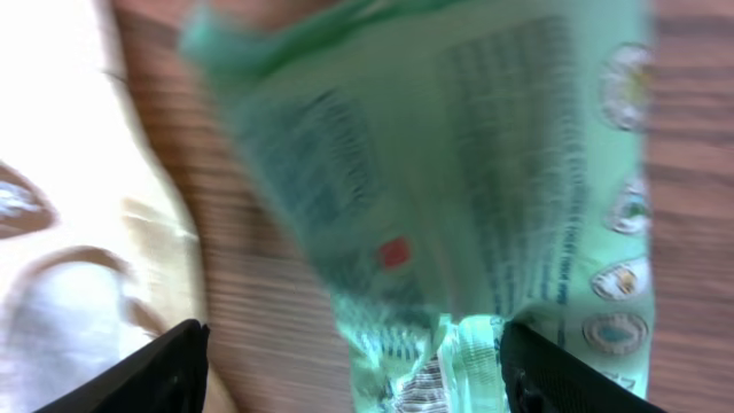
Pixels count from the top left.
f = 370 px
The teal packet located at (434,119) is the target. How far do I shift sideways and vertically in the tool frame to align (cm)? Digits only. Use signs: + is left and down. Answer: [-1.7, -5.3]
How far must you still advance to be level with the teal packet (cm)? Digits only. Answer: 1.8
